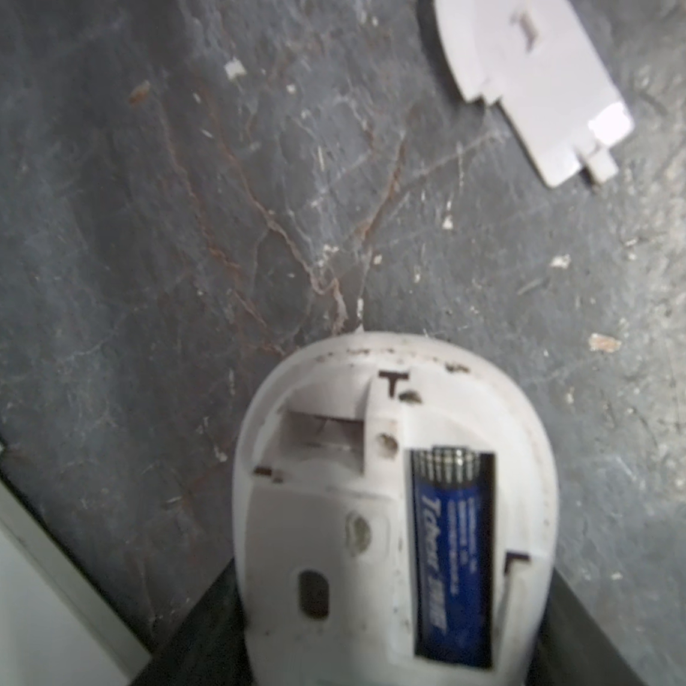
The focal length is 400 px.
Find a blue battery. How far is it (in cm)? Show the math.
Position in the image: (452, 473)
Opposite edges: (451, 447), (451, 662)
Size in the image = 662 − 447 = 215 px
True size ≈ 3.8 cm
Distance from the camera = focal length × true size ÷ size in the image = 400 × 3.8 ÷ 215 = 7.1 cm
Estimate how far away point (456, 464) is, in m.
0.07
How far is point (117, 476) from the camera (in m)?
0.11
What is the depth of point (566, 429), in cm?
8.9
